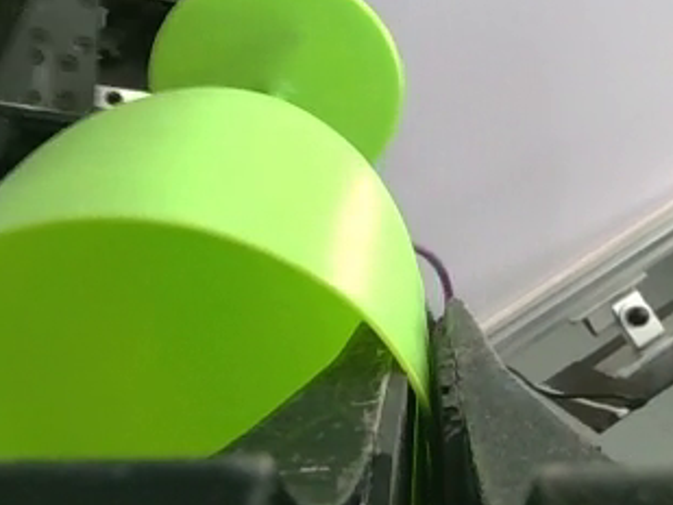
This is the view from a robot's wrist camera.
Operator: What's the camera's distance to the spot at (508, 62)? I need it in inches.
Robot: approximately 32.0 in
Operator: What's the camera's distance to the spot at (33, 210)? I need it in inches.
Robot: approximately 4.4 in
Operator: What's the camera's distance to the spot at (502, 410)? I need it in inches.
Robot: approximately 3.7 in
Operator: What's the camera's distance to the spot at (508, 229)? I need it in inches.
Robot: approximately 35.6 in
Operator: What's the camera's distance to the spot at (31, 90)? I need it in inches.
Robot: approximately 11.3 in
